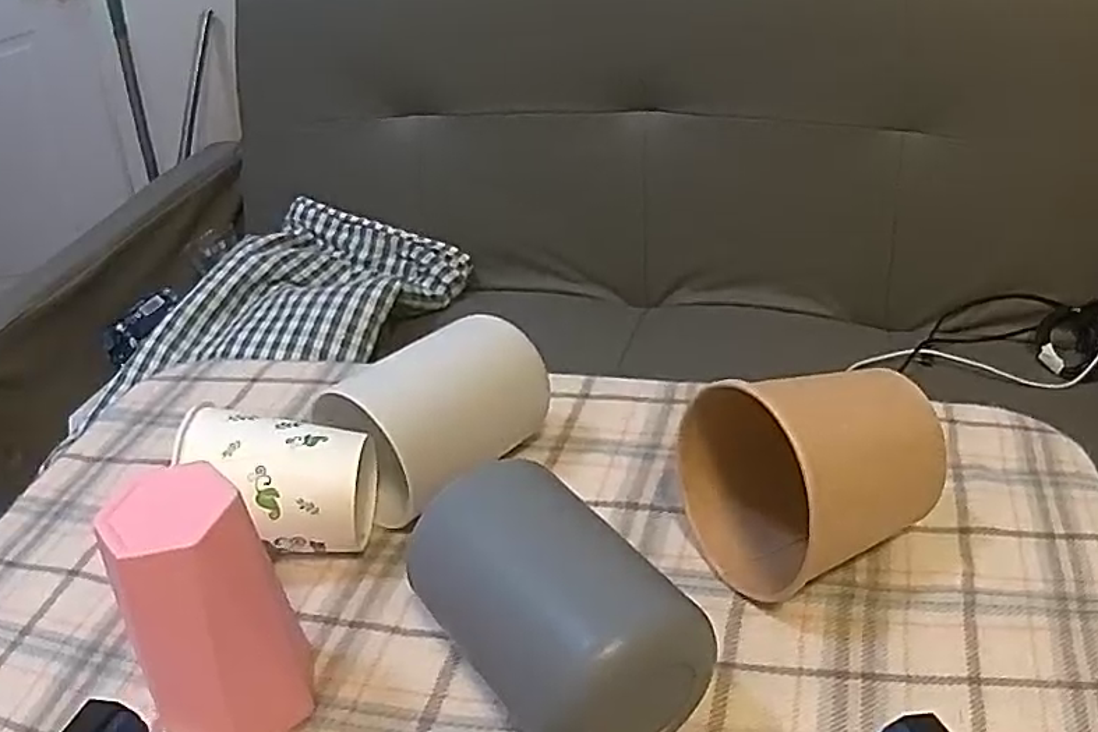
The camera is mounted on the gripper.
If the photo is trimmed a little at a time from the bottom, which of the pink faceted cup seen at (208, 628) or the brown paper cup seen at (809, 477) gets cut off first?
The pink faceted cup

If a marble started at the checked cloth seen at (292, 307) and rolled straight toward the right edge of the photo, would it cross the photo's centre line?
Yes

Cropping away the half of the image with the pink faceted cup seen at (208, 628), which half would be kept, left or right?
Right

